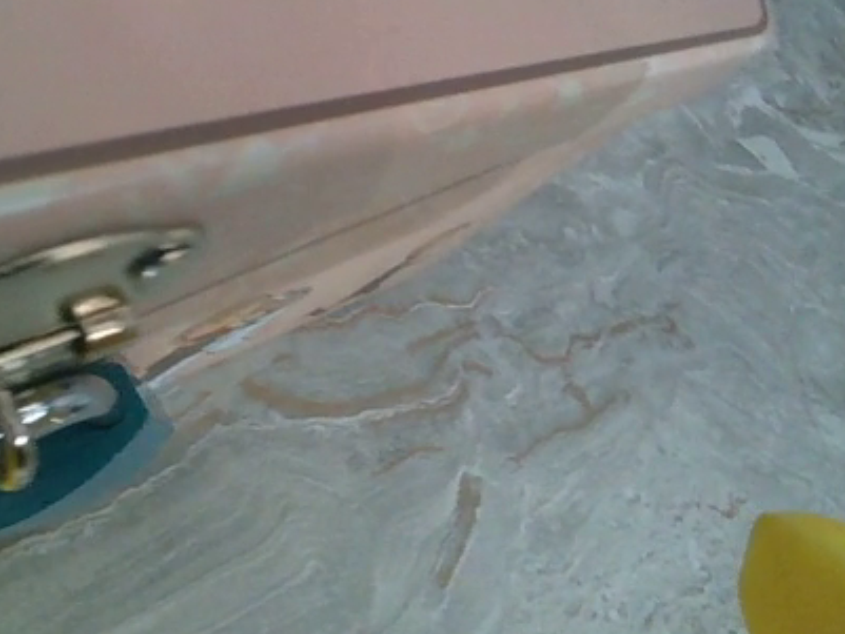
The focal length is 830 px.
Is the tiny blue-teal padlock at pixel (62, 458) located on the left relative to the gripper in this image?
yes
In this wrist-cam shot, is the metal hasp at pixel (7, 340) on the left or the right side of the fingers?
left
